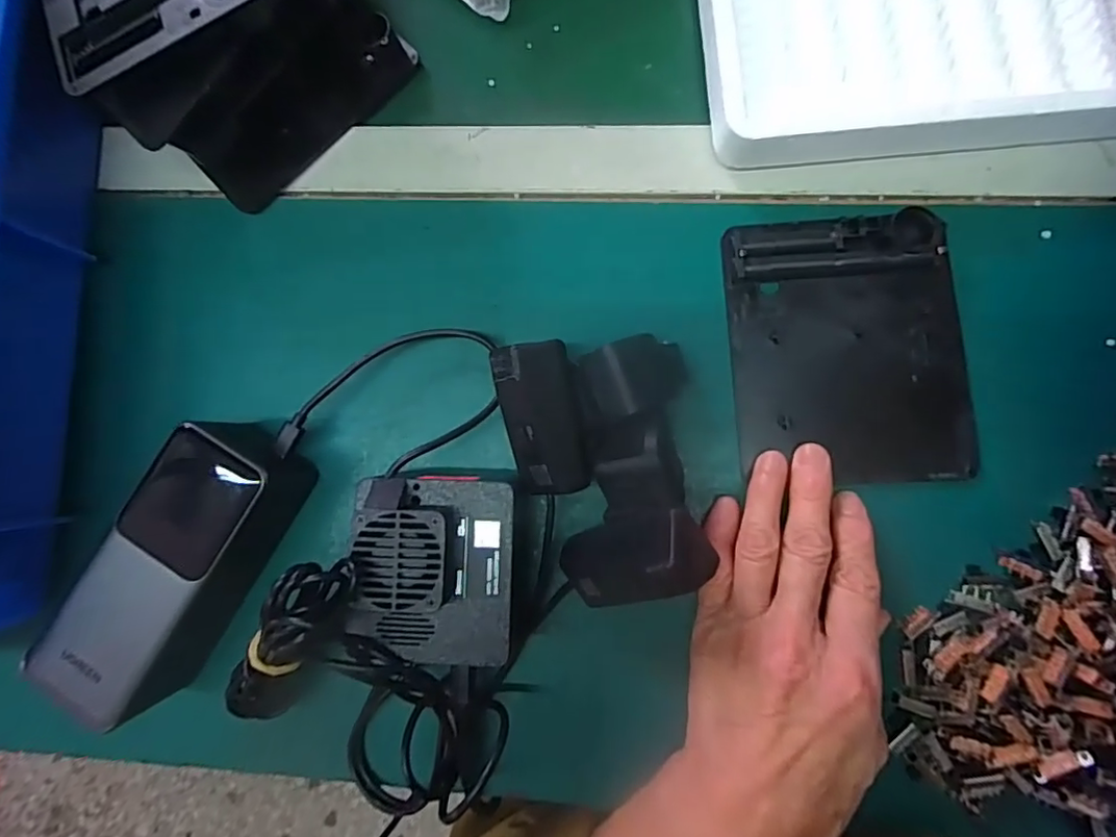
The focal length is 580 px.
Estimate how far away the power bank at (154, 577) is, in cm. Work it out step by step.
Opposite edges: (273, 424), (80, 720)
True span ≈ 16.5 cm
Span in the image = sqrt((273 - 80)^2 + (720 - 424)^2) = 353 px
Depth = focal length * true span / span in the image = 580 * 16.5 / 353 = 27.1 cm
